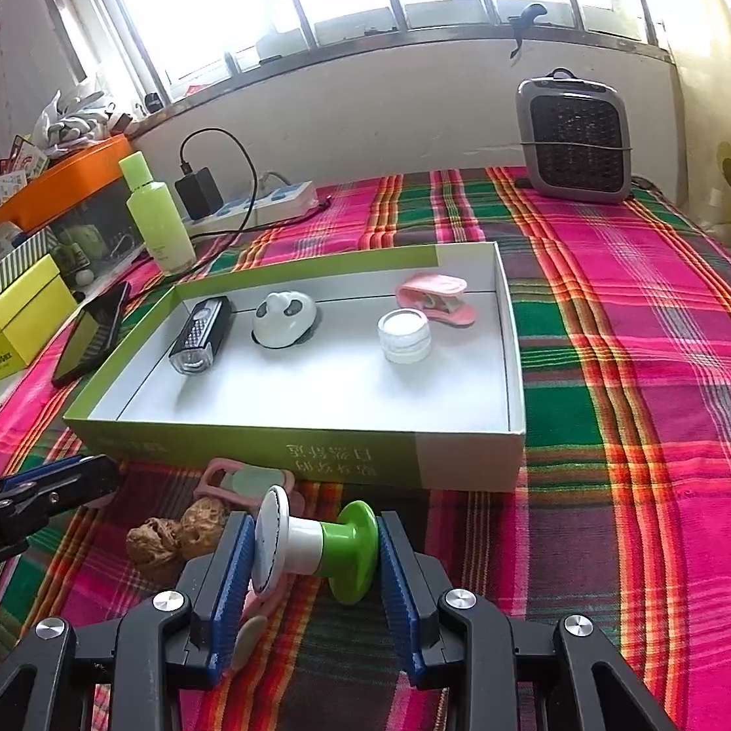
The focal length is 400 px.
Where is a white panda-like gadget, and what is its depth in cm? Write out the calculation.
Pixel: (284, 321)
Endpoints: (284, 291), (284, 348)
Apparent size = 348 − 291 = 57 px
Real size ≈ 3.6 cm
Distance = focal length × real size / apparent size = 400 × 3.6 / 57 = 25.3 cm
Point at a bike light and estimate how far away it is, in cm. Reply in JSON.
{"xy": [198, 340], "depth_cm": 24.4}
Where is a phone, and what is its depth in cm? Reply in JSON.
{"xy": [93, 340], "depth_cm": 35.5}
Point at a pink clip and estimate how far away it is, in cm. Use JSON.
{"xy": [437, 298], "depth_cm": 20.5}
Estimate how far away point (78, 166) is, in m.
0.449
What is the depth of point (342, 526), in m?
0.114
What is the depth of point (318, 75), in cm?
44.0
